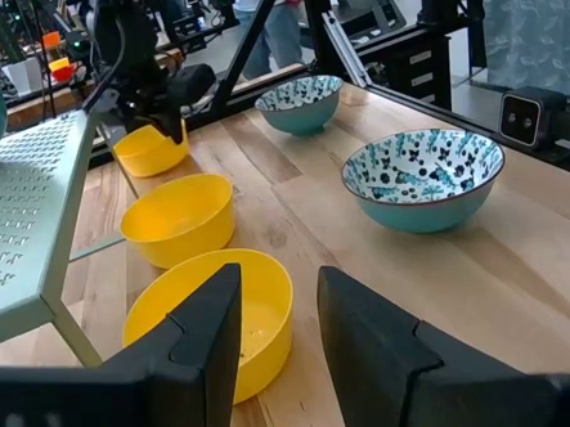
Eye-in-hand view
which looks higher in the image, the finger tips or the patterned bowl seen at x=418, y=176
the patterned bowl seen at x=418, y=176
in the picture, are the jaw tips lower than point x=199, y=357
no
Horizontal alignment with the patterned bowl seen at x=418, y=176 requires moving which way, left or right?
right
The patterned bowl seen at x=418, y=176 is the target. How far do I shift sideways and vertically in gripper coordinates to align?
right by 15.1 cm and down by 4.5 cm
